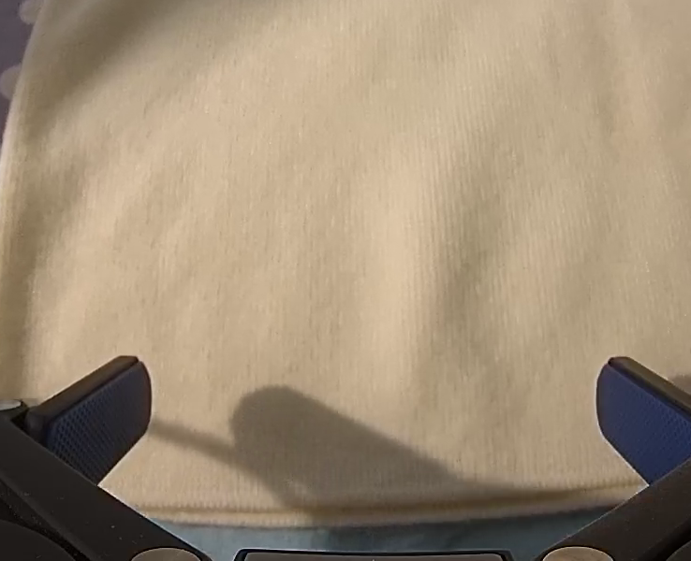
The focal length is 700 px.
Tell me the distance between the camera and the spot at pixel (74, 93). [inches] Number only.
7.8
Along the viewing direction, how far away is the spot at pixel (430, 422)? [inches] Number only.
6.7
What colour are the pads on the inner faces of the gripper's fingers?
Dark blue
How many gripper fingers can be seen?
There are two gripper fingers.
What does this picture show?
A piece of cream ribbed fabric lies flat in front of an open two-fingered gripper, with a shadow falling across its lower part.
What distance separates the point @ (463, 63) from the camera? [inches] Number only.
7.9
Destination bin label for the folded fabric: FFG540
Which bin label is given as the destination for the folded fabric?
FFG540
